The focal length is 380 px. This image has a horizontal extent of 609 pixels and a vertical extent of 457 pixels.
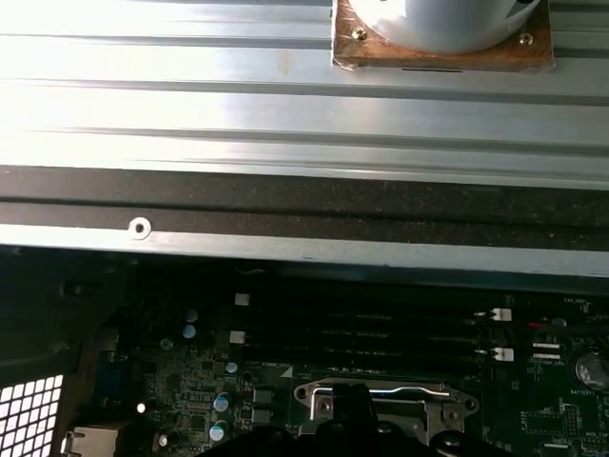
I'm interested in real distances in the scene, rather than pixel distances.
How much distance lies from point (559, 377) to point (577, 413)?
0.020 m

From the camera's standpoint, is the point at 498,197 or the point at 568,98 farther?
the point at 568,98

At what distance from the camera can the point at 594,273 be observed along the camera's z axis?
3.09 inches

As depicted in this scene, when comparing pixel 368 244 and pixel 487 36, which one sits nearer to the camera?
pixel 368 244

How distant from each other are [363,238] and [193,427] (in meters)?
0.183

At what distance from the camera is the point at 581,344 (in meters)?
0.211

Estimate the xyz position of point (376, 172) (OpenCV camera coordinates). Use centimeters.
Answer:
(5.0, -4.2, 26.1)

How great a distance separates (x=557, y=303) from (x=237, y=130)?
231mm

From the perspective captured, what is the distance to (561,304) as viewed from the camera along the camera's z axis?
0.702ft

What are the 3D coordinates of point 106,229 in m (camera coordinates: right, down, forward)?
(-0.043, -0.001, 0.082)

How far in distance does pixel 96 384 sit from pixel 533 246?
0.223 metres

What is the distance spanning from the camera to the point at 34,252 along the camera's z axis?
121 millimetres

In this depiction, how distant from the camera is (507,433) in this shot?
0.203 meters

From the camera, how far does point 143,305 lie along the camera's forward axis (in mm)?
224

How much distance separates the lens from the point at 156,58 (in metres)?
0.287

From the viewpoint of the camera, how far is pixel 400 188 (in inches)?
3.13

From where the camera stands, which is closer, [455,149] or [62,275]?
[62,275]

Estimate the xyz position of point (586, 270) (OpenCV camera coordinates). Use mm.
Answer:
(60, 8, 79)

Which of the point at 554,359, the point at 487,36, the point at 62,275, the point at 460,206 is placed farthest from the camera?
the point at 487,36

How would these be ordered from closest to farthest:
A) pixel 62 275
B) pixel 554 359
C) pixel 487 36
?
pixel 62 275
pixel 554 359
pixel 487 36

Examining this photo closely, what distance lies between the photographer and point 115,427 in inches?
7.48

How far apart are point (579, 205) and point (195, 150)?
241 millimetres

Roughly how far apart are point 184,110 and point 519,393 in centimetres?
28.3
